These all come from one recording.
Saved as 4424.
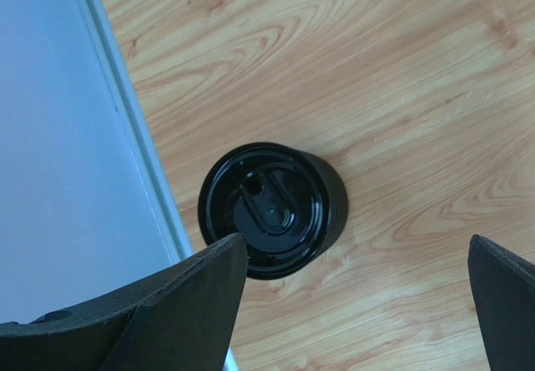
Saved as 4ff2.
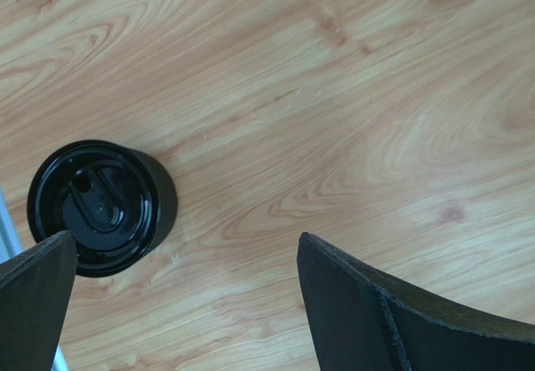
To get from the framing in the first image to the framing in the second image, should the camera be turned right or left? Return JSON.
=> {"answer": "right"}
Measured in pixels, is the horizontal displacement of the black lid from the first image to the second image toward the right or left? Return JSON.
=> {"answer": "left"}
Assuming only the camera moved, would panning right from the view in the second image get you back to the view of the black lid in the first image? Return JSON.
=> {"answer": "no"}
